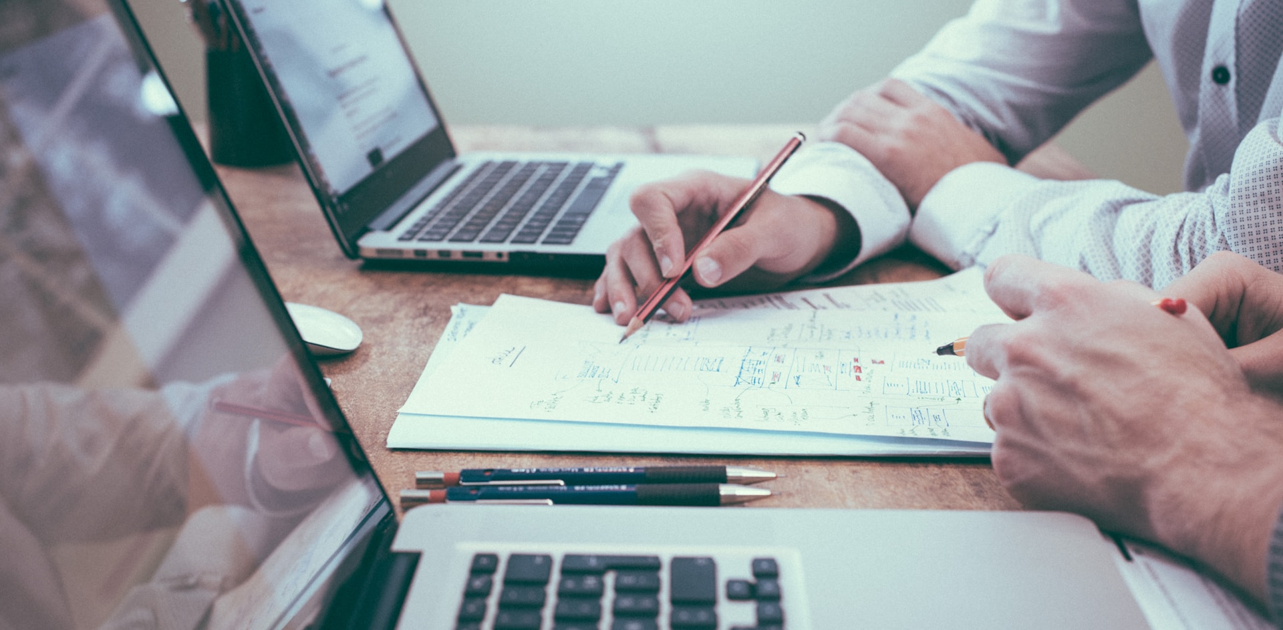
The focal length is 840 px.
Measure how far the laptop key at (x=607, y=564) and the laptop keyboard at (x=516, y=204) are from each other. Answer in inches.
14.1

How much length does the laptop key at (x=607, y=564) have (inches)?
1.3

Work out whether the laptop keyboard at (x=516, y=204) or the laptop key at (x=607, y=564) is the more distant one.
laptop keyboard

